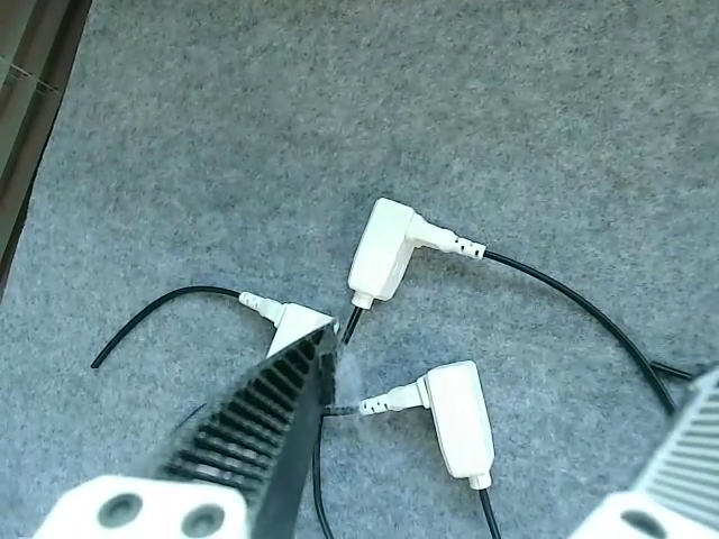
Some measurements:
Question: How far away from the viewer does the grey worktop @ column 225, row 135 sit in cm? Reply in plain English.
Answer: The z-distance from the camera to the grey worktop @ column 225, row 135 is 32.8 centimeters.

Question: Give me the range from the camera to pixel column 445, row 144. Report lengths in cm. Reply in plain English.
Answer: In camera coordinates, pixel column 445, row 144 has a depth of 28.1 centimeters.

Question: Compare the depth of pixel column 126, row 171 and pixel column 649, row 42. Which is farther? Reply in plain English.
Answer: Comparing pixel column 649, row 42 and pixel column 126, row 171, the more distant object is pixel column 126, row 171.

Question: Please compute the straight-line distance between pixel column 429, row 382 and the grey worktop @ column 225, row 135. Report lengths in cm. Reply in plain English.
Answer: As the crow flies, pixel column 429, row 382 to the grey worktop @ column 225, row 135 is 20.5 centimeters.

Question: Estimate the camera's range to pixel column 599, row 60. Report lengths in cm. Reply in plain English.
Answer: Pixel column 599, row 60 is at a depth of 26.4 centimeters.

